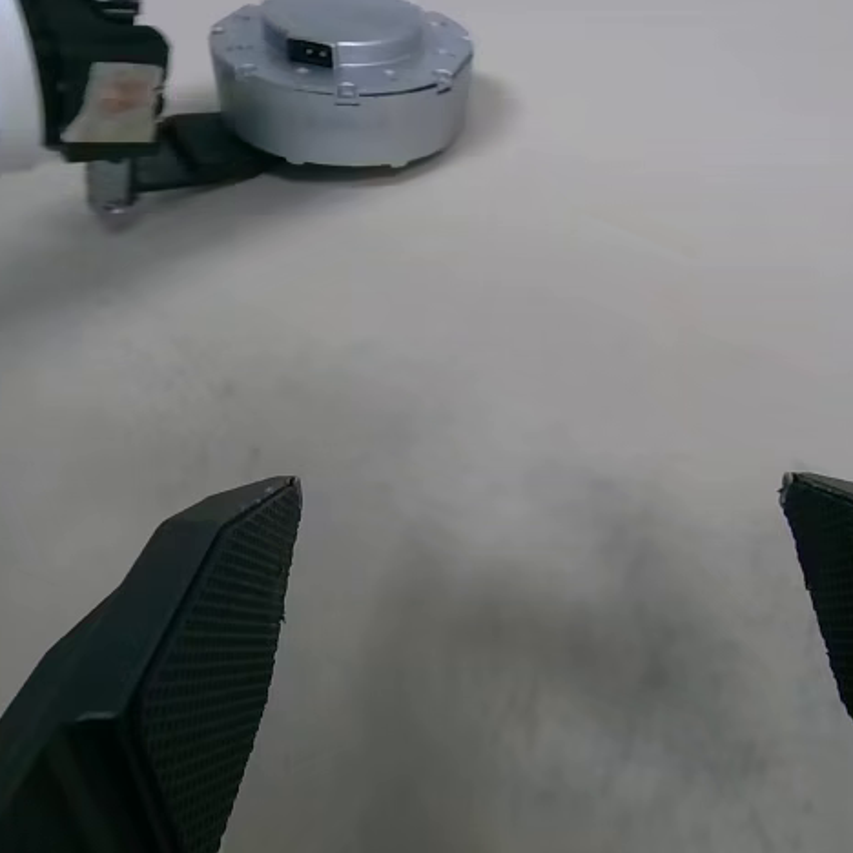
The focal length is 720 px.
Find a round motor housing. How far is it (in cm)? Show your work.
Location: (336, 73)
Endpoints: (217, 76), (469, 76)
Size in pixels = 469 - 217 = 252 px
True size ≈ 8.1 cm
Depth = focal length · true size / size in pixels = 720 · 8.1 / 252 = 23.1 cm
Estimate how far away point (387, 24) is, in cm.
22.7
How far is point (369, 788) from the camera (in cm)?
11.4
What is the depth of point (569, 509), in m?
0.155
